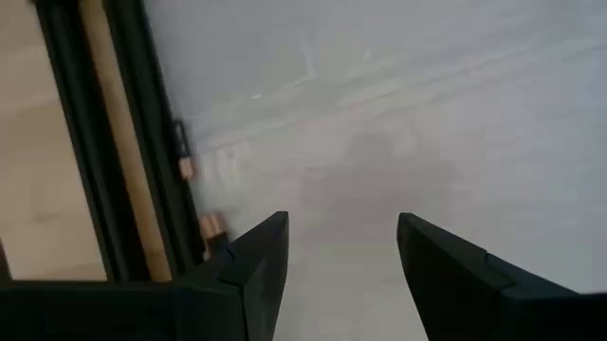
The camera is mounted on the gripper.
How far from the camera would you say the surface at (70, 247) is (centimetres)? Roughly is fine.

Its depth is about 26 cm.

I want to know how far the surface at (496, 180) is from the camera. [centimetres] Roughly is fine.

Approximately 20 cm.

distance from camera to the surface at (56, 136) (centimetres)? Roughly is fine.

26 cm from the camera.

